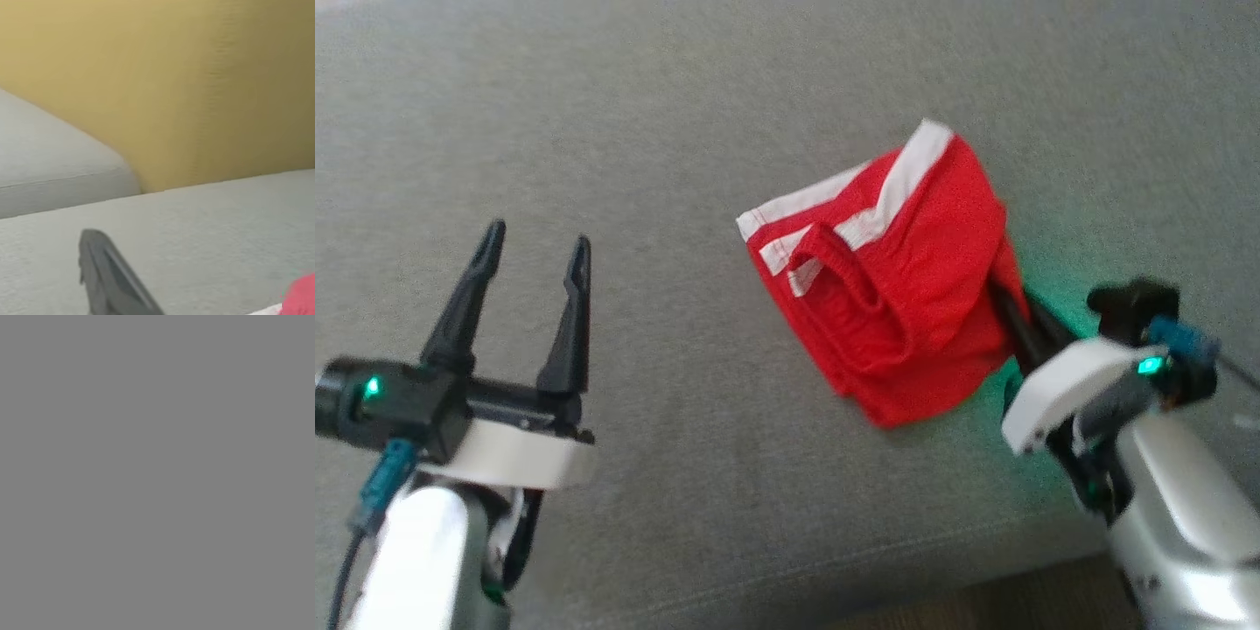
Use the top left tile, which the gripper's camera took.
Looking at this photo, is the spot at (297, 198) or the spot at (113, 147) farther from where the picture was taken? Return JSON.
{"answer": "spot at (113, 147)"}
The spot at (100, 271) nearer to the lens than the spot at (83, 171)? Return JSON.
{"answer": true}
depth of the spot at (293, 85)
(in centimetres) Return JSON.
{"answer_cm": 79.4}
